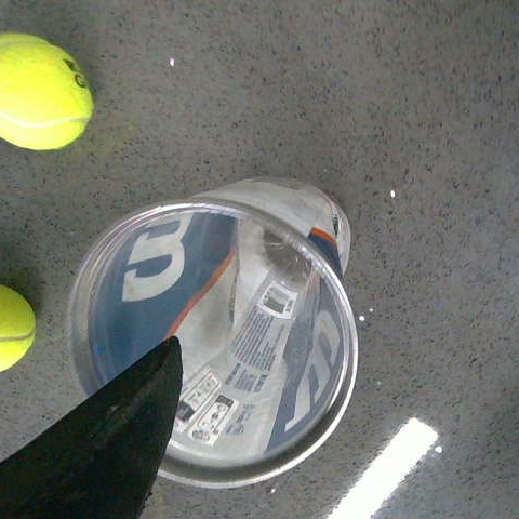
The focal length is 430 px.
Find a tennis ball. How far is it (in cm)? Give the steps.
Position in the image: (28, 92)
Edges: (30, 36), (30, 148)
Apparent span = 148 - 36 = 112 px
Physical span ≈ 6.5 cm
Distance = focal length × physical span / apparent span = 430 × 6.5 / 112 = 25.0 cm
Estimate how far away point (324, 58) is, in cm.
29.1
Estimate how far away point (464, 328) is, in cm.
31.8
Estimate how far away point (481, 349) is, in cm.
32.0
